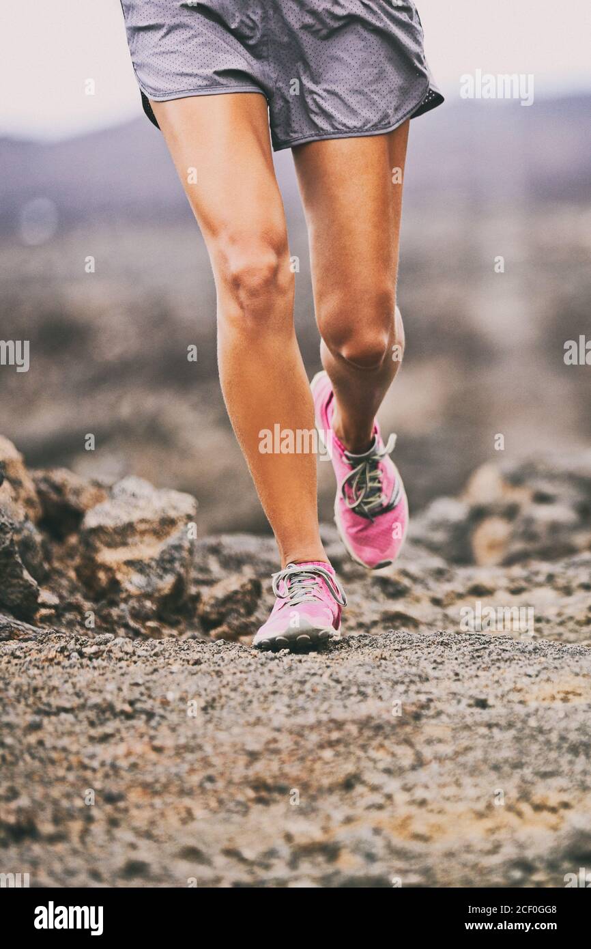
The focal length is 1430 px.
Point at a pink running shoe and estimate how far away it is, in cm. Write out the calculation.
Position in the image: (362, 489)
Endpoints: (323, 372), (387, 566)
Apparent size = sqrt((387 - 323)**2 + (566 - 372)**2) = 204 px
Real size ~ 26.0 cm
Depth = focal length * real size / apparent size = 1430 * 26.0 / 204 = 182.3 cm
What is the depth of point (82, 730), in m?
1.297
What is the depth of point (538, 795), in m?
1.230
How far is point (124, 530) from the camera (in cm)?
188.9
